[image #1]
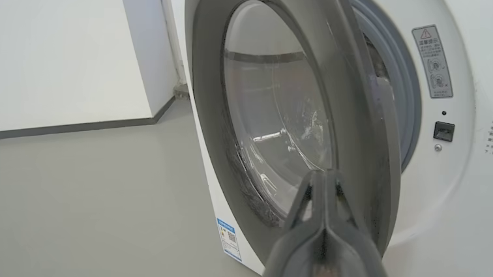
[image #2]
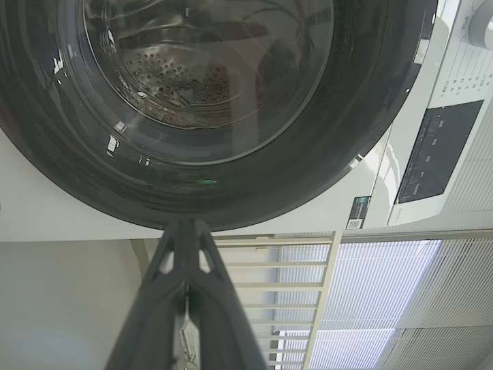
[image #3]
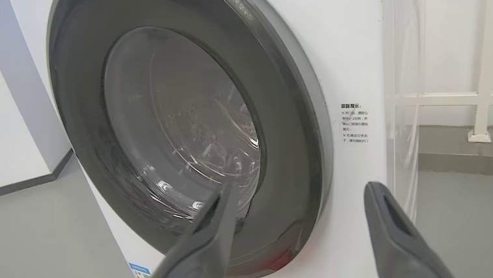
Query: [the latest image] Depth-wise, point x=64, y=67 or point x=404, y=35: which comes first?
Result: Point x=404, y=35
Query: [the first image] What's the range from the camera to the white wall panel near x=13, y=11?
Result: 1.55 m
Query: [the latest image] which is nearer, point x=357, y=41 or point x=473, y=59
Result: Point x=357, y=41
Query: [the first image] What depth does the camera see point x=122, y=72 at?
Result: 1.63 m
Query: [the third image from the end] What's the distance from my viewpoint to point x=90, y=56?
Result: 1.62 m
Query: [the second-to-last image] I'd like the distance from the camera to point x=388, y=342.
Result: 1.97 m
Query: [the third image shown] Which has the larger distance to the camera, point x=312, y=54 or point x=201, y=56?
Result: Point x=201, y=56
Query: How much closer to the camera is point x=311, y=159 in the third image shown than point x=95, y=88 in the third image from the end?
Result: 1.35 m
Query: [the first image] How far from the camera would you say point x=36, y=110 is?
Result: 1.75 m
